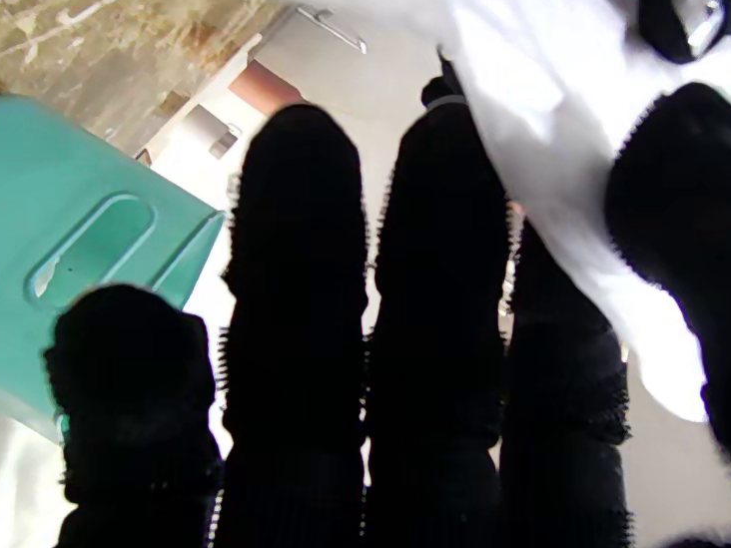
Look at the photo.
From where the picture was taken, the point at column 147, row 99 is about 56.6 centimeters away.
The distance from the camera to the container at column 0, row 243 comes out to 30.4 centimeters.
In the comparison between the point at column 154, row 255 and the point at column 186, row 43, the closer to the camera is the point at column 154, row 255.
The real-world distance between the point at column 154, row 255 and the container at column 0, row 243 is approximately 7.3 centimeters.
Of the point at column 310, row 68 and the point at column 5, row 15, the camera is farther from the point at column 310, row 68.
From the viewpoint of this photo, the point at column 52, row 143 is 34.3 centimeters away.
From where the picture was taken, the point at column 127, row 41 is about 45.2 centimeters away.
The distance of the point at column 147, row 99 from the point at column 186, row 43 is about 6.6 centimeters.
